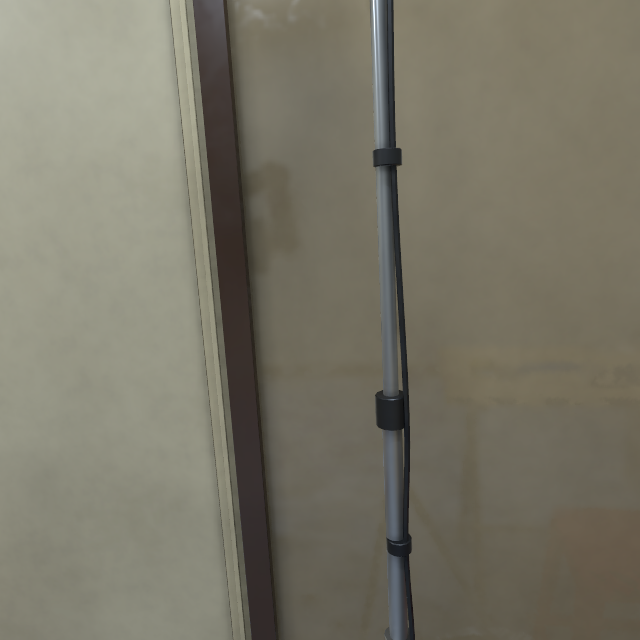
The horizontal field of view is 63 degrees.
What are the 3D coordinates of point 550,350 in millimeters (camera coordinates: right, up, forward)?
(385, -51, 874)

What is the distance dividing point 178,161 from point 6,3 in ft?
1.263

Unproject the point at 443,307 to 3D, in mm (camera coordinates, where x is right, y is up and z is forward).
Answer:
(208, 21, 882)

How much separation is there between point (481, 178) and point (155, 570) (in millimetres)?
963

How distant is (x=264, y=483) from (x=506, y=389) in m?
0.468

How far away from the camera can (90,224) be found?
36.66 inches

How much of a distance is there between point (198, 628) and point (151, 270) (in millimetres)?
732

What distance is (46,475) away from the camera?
3.420ft

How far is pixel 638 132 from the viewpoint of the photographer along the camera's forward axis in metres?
0.796

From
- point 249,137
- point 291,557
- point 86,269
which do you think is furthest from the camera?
point 291,557

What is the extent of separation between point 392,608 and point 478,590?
36.9 cm

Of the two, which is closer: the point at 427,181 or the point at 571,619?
the point at 427,181

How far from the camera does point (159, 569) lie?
41.41 inches

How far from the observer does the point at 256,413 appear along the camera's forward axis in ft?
3.083

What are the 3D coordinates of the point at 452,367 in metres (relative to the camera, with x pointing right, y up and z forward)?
(0.228, -0.082, 0.900)

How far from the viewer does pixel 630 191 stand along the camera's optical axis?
0.813 metres

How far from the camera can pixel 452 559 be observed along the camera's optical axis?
0.969m

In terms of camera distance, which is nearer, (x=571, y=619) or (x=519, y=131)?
(x=519, y=131)

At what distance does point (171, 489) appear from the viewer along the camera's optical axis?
101.4cm

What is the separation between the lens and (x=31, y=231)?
0.948m

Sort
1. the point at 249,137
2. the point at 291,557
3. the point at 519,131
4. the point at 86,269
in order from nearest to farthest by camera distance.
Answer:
the point at 519,131 < the point at 249,137 < the point at 86,269 < the point at 291,557

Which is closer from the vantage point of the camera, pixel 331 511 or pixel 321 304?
pixel 321 304

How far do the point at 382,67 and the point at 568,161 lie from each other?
40.6cm
